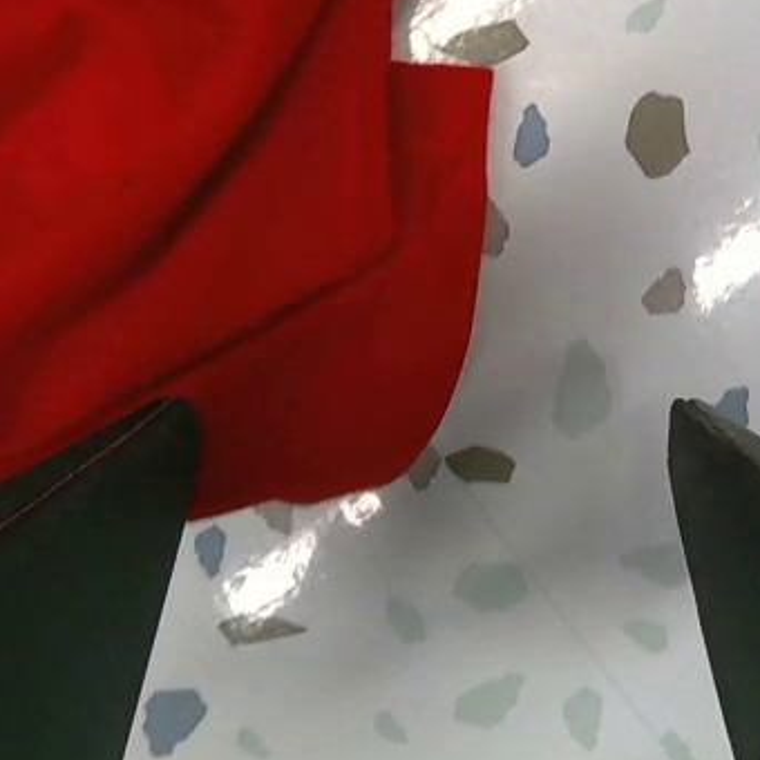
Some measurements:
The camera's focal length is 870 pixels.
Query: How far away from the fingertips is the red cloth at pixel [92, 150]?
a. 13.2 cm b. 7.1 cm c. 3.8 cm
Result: b
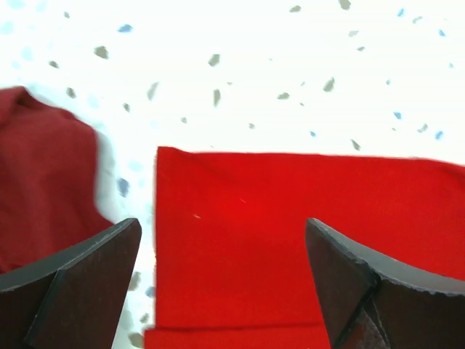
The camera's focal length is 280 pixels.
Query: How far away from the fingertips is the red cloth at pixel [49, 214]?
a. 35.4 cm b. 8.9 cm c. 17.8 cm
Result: c
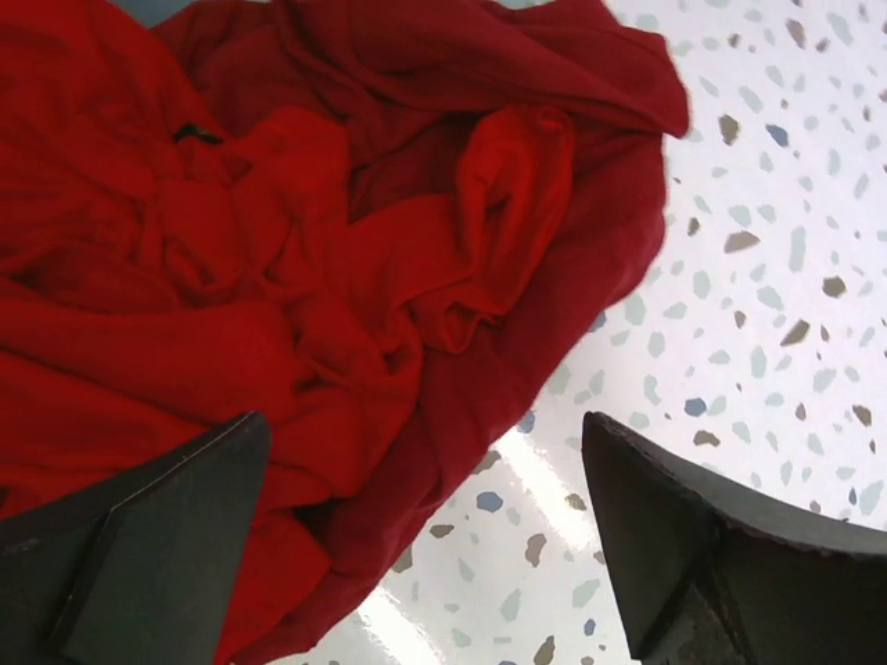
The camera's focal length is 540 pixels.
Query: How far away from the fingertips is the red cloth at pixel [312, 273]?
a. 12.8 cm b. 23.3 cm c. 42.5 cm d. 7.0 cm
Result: a
